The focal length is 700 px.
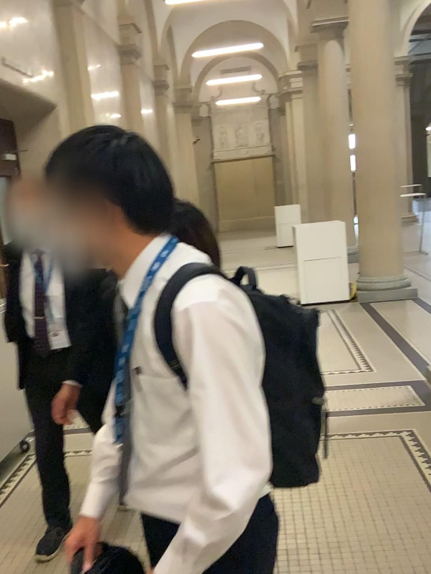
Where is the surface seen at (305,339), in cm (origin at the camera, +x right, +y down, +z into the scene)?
(18, 10, 138)

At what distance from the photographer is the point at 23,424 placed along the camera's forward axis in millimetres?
4294

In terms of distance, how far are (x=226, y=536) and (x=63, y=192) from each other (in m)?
0.71

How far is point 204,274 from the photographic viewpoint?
49.4 inches

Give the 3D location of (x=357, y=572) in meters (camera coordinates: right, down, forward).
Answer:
(0.57, 1.13, 2.76)

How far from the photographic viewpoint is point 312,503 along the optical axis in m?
3.37

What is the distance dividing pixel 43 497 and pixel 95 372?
68 centimetres

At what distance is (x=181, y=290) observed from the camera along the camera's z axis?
1223 mm

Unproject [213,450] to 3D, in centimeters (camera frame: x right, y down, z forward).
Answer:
(0, 28, 117)

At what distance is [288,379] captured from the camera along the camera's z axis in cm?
137

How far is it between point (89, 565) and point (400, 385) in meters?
3.81

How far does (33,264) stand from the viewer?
311 centimetres

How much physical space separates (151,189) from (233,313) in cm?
29

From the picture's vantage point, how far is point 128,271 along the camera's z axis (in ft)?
4.49

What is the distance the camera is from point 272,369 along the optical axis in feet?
4.49

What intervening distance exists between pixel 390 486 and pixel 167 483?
95.1 inches

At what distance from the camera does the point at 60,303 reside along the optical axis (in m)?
3.07
